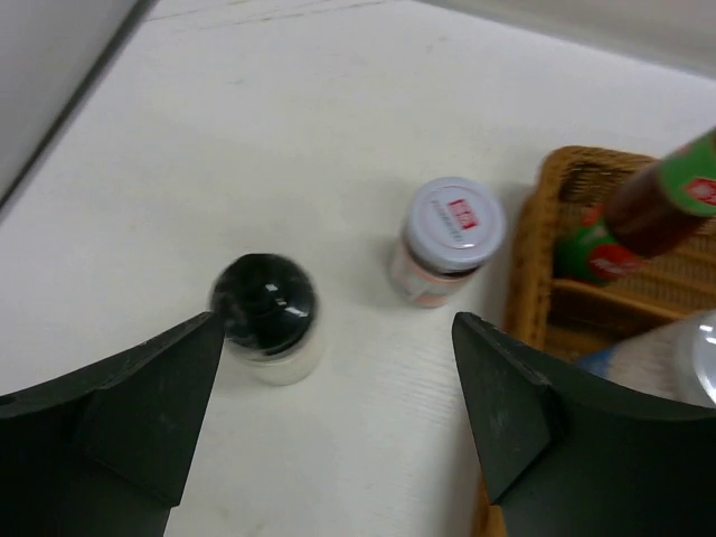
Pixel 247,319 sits 0.220 m from the camera.
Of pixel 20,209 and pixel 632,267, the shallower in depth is pixel 632,267.
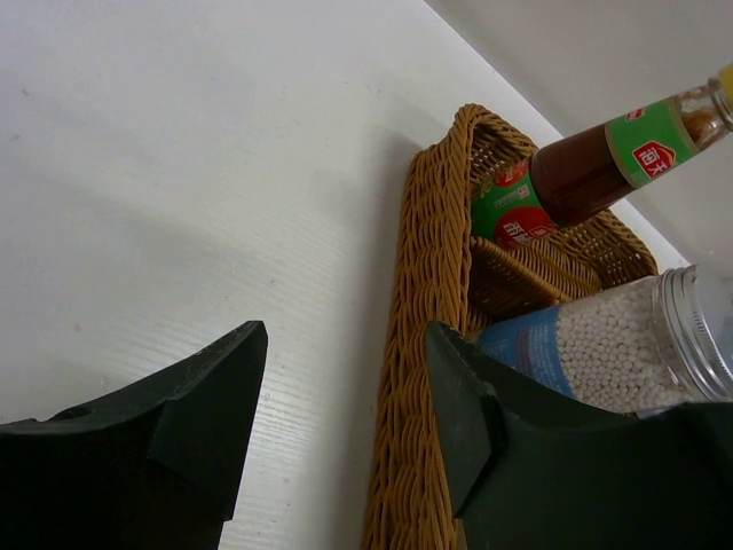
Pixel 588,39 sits 0.490 m from the camera.
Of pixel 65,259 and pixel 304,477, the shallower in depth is pixel 65,259.
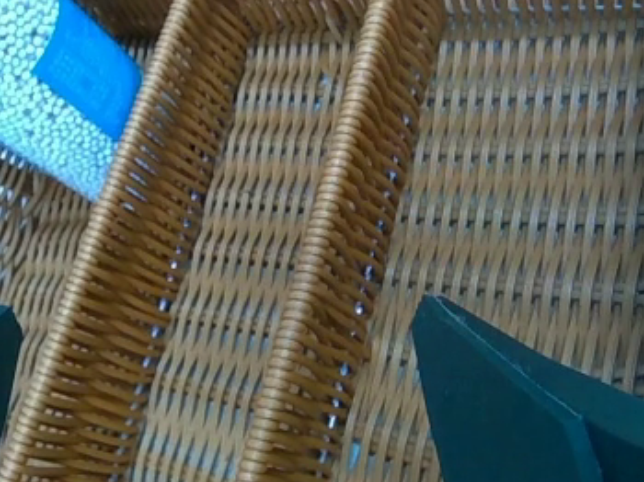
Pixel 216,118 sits 0.300 m from the camera.
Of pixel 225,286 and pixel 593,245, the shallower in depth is pixel 593,245.
